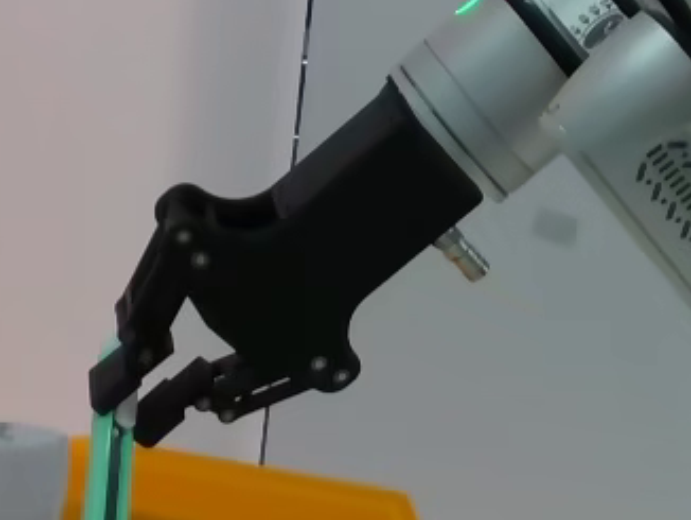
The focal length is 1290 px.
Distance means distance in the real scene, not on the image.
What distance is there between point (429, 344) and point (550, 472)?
0.11 meters

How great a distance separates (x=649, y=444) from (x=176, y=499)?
1.097 ft

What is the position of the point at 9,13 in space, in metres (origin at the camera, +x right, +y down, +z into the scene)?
(-0.172, -0.126, 0.673)

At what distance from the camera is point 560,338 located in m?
0.82

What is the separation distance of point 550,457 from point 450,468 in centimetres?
6.7

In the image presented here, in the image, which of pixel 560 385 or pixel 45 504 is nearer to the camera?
pixel 45 504

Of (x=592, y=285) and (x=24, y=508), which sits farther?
(x=592, y=285)

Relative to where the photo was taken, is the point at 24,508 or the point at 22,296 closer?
the point at 24,508

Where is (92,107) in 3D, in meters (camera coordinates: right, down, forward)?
(-0.142, -0.086, 0.733)

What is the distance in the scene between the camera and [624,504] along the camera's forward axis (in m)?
0.80

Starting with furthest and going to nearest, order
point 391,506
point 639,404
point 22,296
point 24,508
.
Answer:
point 639,404
point 22,296
point 391,506
point 24,508

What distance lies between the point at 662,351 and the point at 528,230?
0.12m

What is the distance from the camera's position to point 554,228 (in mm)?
827

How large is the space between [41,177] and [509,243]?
0.997 feet

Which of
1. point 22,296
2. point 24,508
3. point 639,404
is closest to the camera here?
point 24,508

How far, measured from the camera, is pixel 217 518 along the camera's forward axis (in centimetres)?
58.7

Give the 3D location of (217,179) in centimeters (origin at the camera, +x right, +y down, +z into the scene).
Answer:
(-8.3, -5.2, 83.9)

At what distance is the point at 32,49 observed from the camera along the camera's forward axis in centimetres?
68.9

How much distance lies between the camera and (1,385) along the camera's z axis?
0.69 meters

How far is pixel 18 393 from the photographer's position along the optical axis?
70.1cm

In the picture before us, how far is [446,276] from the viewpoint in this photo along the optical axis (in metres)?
0.85

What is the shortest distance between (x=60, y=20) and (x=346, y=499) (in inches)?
12.42

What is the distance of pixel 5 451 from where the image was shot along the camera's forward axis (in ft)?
0.71
